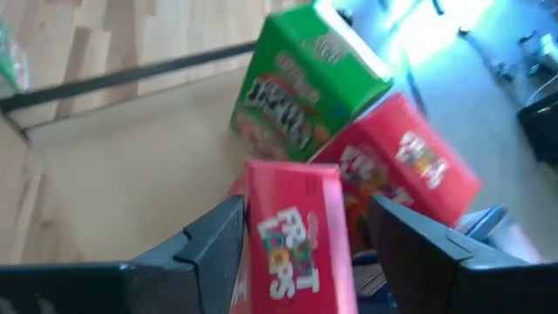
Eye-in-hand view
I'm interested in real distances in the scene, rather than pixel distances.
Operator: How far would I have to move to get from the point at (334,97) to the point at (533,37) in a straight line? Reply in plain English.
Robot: Roughly 4.138 m.
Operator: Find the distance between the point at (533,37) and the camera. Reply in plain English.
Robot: It's 3.041 m away.
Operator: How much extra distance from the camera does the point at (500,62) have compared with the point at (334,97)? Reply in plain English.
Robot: 2.515 m, approximately.
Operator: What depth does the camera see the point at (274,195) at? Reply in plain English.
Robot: It's roughly 0.096 m from the lens.
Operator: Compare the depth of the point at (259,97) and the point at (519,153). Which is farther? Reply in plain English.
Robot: The more distant is the point at (519,153).
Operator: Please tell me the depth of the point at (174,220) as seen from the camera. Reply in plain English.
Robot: Depth: 0.204 m.
